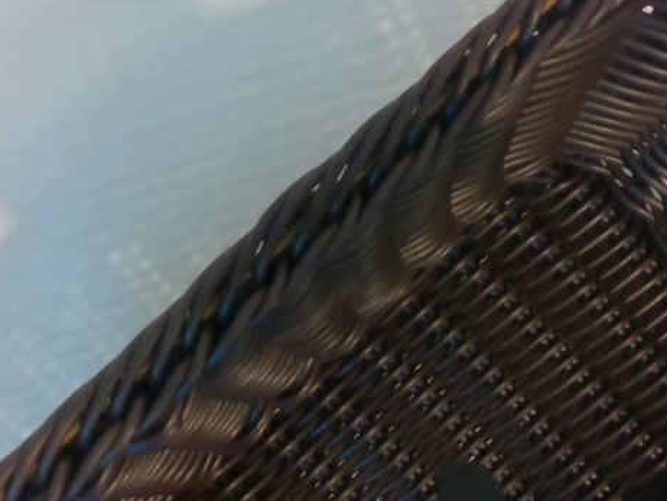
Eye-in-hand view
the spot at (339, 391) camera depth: 175mm
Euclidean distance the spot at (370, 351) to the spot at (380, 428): 19mm
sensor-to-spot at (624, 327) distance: 179mm
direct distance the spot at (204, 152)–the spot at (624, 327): 111mm
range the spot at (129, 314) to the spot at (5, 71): 66mm
